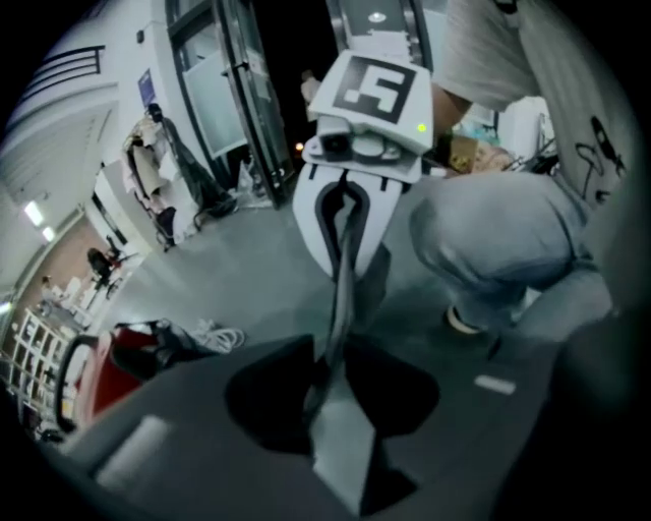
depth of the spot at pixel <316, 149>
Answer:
11.8 centimeters
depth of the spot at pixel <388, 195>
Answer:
12.1 centimeters
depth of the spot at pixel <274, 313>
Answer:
54.6 centimeters
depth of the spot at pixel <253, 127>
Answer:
82.7 centimeters
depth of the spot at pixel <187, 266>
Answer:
90.2 centimeters
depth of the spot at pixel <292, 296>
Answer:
59.0 centimeters
